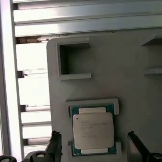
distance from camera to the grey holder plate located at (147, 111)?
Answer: 21.6 centimetres
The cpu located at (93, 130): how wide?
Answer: 4.4 centimetres
